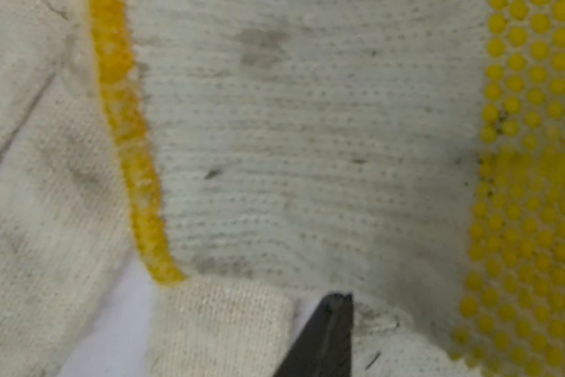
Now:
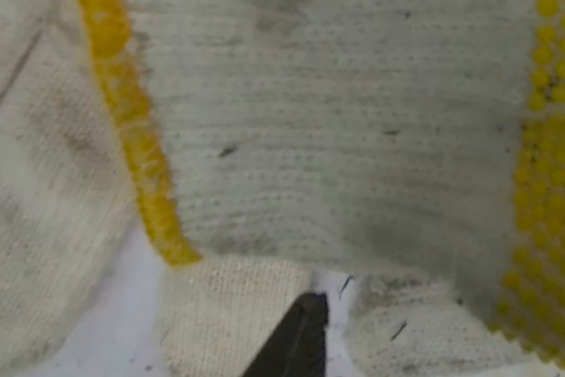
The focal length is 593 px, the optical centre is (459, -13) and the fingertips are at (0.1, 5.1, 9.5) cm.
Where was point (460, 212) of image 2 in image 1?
[420, 240]
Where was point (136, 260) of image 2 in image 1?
[130, 291]
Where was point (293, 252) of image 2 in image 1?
[270, 277]
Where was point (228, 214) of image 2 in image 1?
[211, 235]
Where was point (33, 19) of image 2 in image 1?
[48, 62]
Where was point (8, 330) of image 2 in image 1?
[8, 357]
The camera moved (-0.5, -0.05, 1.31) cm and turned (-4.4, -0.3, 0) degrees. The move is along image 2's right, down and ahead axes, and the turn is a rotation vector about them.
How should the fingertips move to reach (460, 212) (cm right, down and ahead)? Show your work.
In image 1: (420, 240)
Lens distortion: small, but non-square pixels can throw off triangulation
Depth ≈ 9.7 cm
Right of the camera ≈ 0.0 cm
Down from the camera ≈ 3.4 cm
Offset = (right, down, depth) − fingertips = (0.0, 3.4, 9.7) − (0.1, 5.1, 9.5) = (-0.1, -1.7, 0.2) cm
Would the fingertips close on that exact spot? maybe
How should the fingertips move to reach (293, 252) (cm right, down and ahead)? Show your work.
In image 1: (270, 277)
Lens distortion: small, but non-square pixels can throw off triangulation
Depth ≈ 10.1 cm
Right of the camera ≈ -2.8 cm
Down from the camera ≈ 4.2 cm
Offset = (right, down, depth) − fingertips = (-2.8, 4.2, 10.1) − (0.1, 5.1, 9.5) = (-2.9, -0.9, 0.6) cm
Would the fingertips close on that exact spot? maybe
